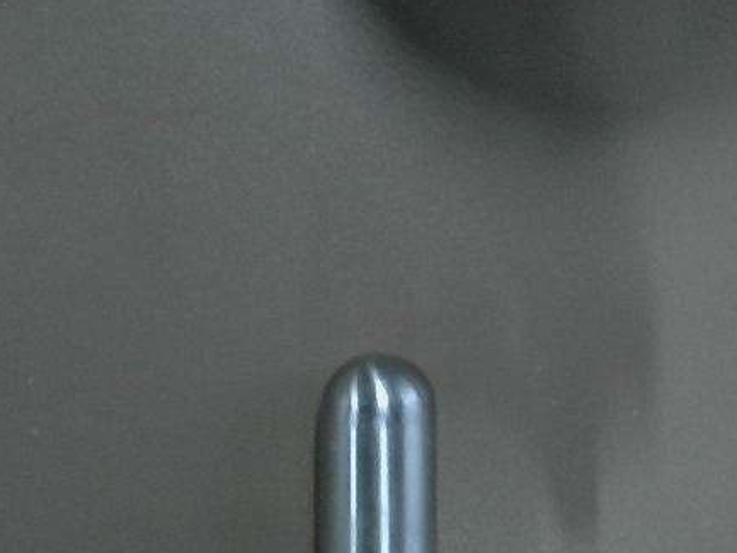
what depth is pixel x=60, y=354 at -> 0.174 meters.
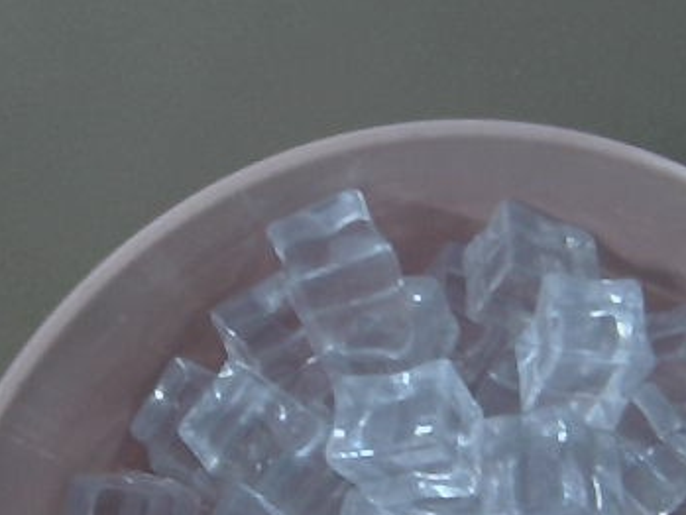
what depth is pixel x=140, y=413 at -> 0.201 meters.
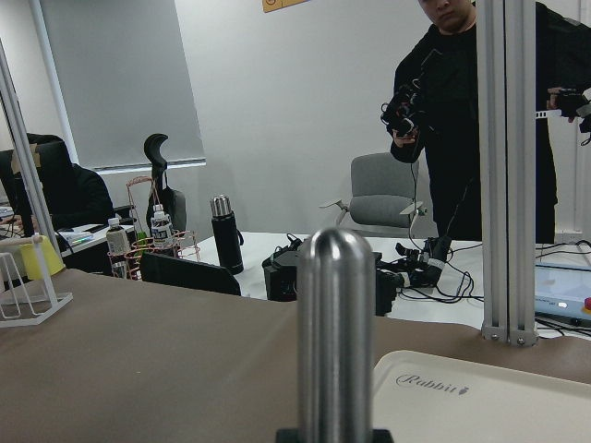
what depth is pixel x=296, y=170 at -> 3.001 meters.
